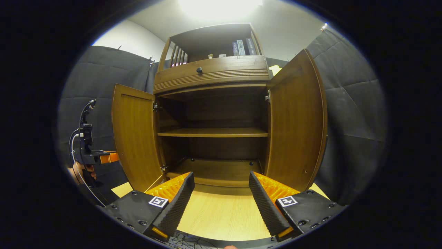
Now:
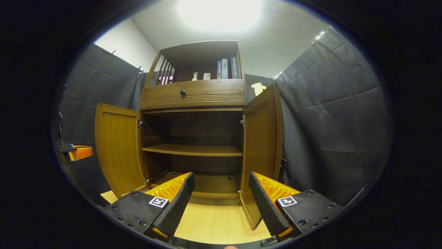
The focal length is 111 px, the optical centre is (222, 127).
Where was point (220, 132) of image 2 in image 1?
[241, 115]
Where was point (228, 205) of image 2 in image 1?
[249, 194]
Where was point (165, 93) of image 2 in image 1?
[180, 74]
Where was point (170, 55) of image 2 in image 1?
[181, 41]
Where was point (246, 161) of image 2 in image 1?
[274, 143]
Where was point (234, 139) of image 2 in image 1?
[256, 120]
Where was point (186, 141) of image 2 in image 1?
[205, 126]
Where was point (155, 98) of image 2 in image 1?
[170, 80]
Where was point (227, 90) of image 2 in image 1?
[247, 65]
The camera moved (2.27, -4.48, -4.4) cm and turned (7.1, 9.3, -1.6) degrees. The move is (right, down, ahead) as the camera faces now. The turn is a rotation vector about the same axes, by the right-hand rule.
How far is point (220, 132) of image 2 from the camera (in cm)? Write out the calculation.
Same point in image 1: (241, 115)
Lens distortion: small
Without the rotation = (241, 115) rotated by (-7.1, -9.3, 1.6) degrees = (223, 129)
Disparity in x = 223 - 220 = 3 px, too small to triangulate
Depth by eye ~ 81.6 cm
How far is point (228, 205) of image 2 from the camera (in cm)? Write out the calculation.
Same point in image 1: (249, 194)
Lens distortion: too large to triangulate
Depth by eye ~ 51.0 cm
